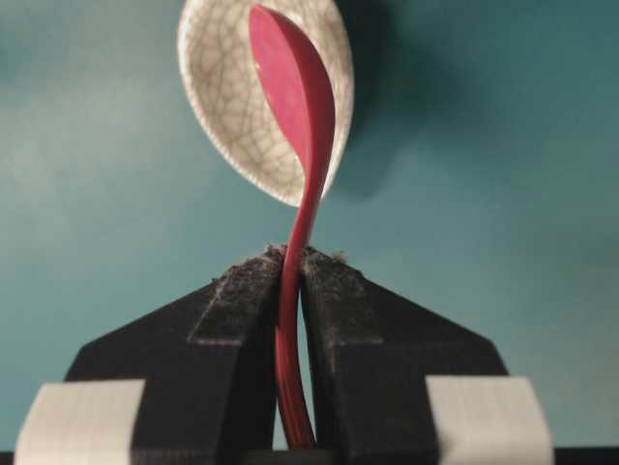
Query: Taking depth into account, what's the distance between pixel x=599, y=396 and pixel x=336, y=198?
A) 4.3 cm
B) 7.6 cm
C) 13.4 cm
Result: C
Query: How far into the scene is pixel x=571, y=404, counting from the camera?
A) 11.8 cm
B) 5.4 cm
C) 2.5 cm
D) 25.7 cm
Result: D
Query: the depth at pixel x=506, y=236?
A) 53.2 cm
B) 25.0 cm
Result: B
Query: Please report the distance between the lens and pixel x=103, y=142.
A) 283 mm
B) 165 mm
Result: A
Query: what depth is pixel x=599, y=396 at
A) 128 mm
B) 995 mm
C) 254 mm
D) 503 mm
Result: C
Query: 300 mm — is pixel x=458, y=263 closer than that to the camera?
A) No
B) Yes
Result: B
